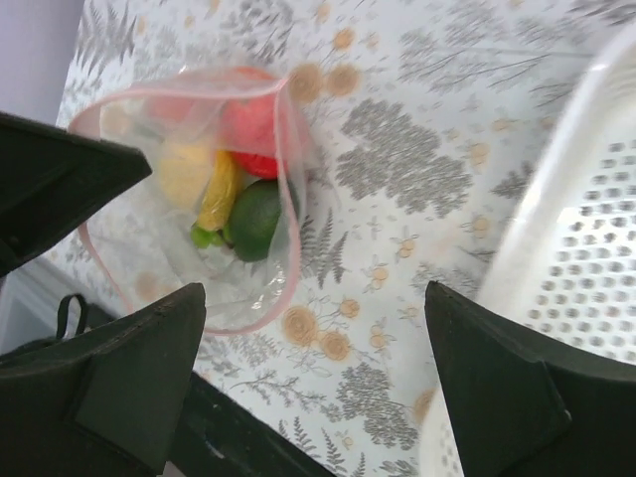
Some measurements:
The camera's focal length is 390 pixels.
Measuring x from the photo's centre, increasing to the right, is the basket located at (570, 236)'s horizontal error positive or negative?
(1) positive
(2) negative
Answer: (1)
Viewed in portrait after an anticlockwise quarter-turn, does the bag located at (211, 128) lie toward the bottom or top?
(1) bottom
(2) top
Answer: (1)
